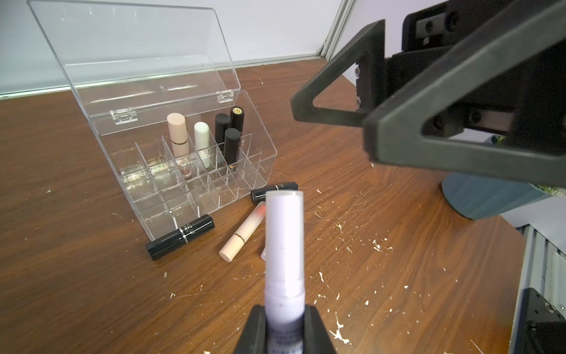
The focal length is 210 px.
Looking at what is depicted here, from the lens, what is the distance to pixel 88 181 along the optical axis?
0.877ft

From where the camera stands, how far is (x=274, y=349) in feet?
0.25

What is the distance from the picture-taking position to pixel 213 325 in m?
0.21

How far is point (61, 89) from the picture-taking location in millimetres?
339

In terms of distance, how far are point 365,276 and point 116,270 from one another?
1.046ft

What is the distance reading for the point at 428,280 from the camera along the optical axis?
32.6cm

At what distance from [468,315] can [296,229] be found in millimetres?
412

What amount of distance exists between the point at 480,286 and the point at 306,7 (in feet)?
2.27

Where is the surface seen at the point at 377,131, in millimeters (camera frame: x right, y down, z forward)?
(29, -13, 66)

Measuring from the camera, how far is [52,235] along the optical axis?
0.22 metres

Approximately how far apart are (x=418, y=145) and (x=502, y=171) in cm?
3.3

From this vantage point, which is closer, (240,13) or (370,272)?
(370,272)

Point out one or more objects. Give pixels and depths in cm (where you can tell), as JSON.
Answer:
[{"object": "black tube", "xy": [181, 236], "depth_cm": 23.9}, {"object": "pink-beige tube", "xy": [177, 133], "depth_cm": 24.6}, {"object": "white tube", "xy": [202, 137], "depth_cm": 27.6}, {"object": "organizer", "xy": [165, 213]}, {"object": "lilac lipstick", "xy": [284, 242], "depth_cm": 8.2}, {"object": "desk", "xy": [83, 279], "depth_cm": 20.6}]

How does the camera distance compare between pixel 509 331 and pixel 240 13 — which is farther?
pixel 240 13

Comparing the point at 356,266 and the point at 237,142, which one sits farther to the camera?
the point at 356,266

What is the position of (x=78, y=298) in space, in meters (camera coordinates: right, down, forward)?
(-0.205, 0.113, 0.197)

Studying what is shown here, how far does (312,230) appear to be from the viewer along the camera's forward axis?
1.037 ft

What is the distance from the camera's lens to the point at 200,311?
21.7 centimetres
